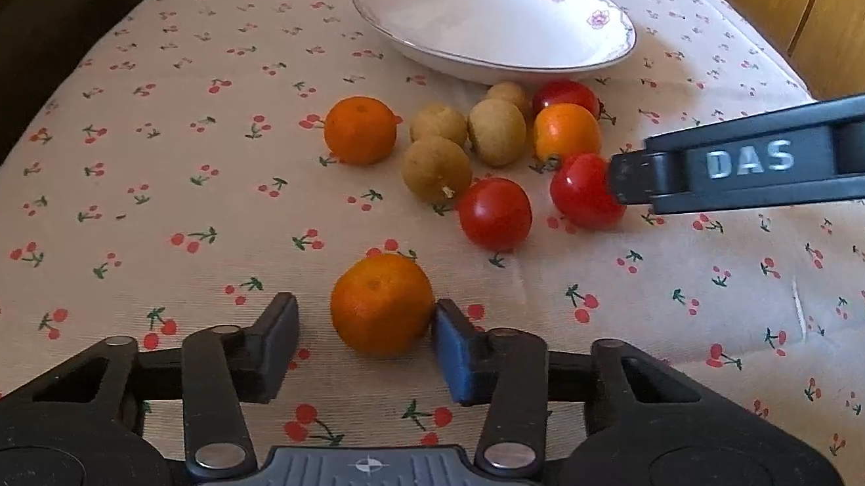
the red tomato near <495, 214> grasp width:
3 cm.
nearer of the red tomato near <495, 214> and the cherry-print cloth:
The red tomato.
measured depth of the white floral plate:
33 cm.
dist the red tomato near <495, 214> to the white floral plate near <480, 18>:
20 cm.
